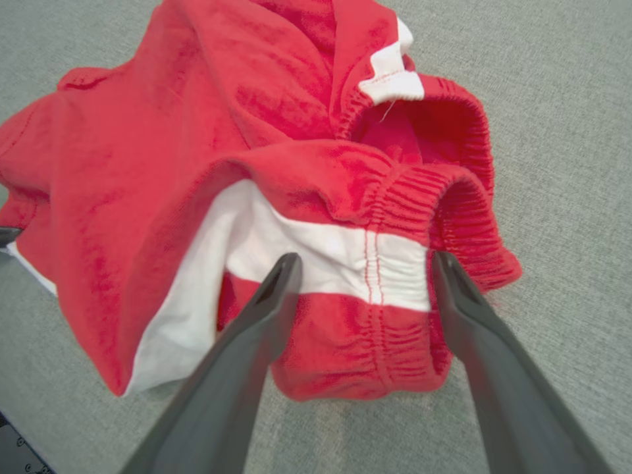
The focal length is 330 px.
The waistband near <393, 263> and point <158, 130>: which is further from the camera?
1) the waistband near <393, 263> 2) point <158, 130>
2
Point <393, 148> vs point <196, 241>, which is nearer the lens?
1) point <393, 148> 2) point <196, 241>
2
how far away is point <514, 200> from the camera in this shot
1) 2.9 in 2) 5.7 in
2
If you measured straight from point <514, 200> to the waistband near <393, 263> with a ruler, what would you get?
1) 3.9 in 2) 5.6 in
1
Pick the farther one: point <397, 421> or point <603, 34>.
1) point <603, 34> 2) point <397, 421>
1
Say the depth of point <593, 264>.
1) 5.1 in 2) 10.5 in
1
